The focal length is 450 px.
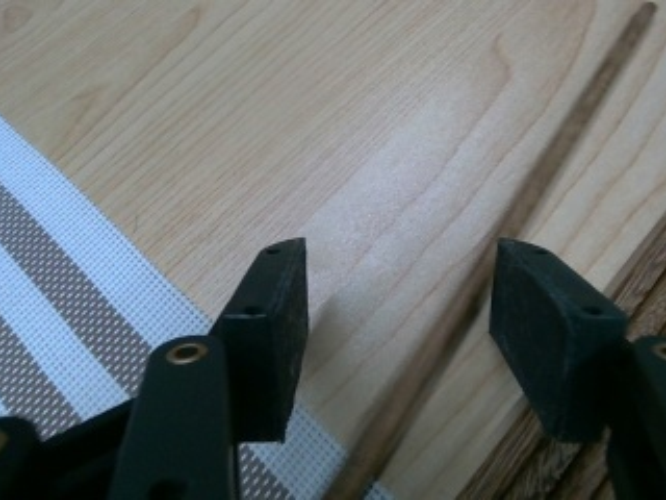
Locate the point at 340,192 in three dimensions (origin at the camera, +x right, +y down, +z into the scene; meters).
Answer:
(0.002, -0.016, 0.127)

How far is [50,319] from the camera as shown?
124 mm

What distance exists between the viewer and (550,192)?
4.66 inches

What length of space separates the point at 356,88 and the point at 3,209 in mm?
114

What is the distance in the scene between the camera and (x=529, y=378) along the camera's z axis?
0.078 metres

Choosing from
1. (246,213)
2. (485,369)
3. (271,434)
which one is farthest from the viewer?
(246,213)

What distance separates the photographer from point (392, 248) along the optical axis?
118 mm

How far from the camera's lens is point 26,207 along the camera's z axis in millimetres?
140

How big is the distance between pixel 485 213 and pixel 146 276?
0.093 metres

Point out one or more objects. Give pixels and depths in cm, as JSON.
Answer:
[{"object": "single chopstick", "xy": [560, 136], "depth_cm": 12.5}, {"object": "grey-and-white striped placemat", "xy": [9, 292], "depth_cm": 12.9}]

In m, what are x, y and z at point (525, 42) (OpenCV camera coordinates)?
(0.062, -0.066, 0.140)

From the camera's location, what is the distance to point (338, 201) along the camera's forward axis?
12.6 centimetres

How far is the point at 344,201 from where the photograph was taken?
12.6cm

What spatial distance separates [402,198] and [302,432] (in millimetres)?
65

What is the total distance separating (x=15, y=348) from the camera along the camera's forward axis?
122 millimetres

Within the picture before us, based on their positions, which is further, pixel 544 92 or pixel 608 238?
pixel 544 92

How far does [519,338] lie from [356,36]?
0.115 m

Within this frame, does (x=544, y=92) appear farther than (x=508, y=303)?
Yes
